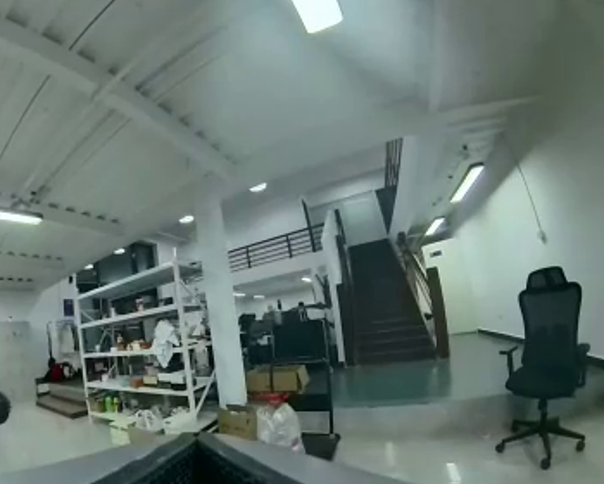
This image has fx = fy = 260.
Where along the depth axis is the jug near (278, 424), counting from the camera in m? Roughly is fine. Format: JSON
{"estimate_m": 1.3}

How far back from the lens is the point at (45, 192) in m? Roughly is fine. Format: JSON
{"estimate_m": 2.0}

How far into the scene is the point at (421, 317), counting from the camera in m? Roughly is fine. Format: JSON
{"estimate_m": 4.6}

